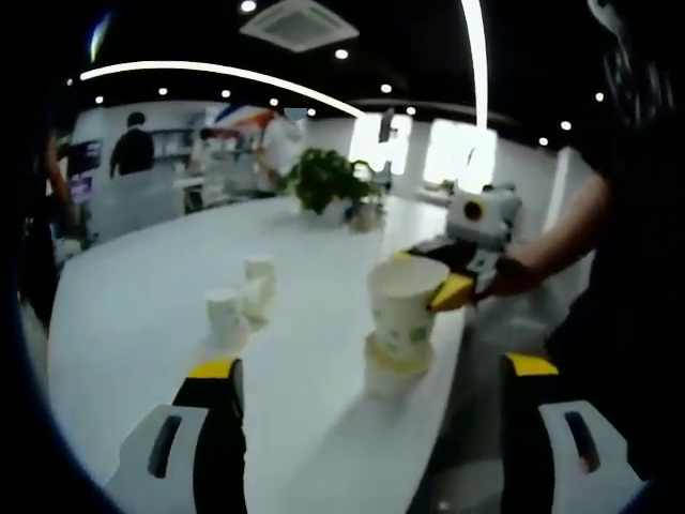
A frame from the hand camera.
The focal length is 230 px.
How much jaw opening does the paper cup at x=402, y=284 require?
5.5cm
Sanity check: how long is the paper cup at x=402, y=284 really?
9.2cm
Of the two, the paper cup at x=402, y=284 and the green plant at x=322, y=179, which one is farther back?
the green plant
Between the paper cup at x=402, y=284 and the green plant at x=322, y=179, what's the distance?
65.9cm
